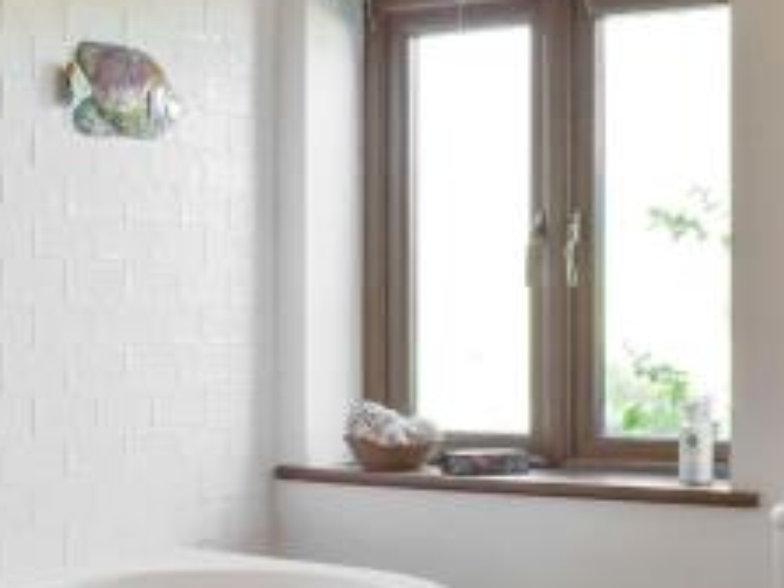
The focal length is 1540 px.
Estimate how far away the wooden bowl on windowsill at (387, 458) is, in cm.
352.5
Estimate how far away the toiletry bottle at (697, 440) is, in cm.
323.6
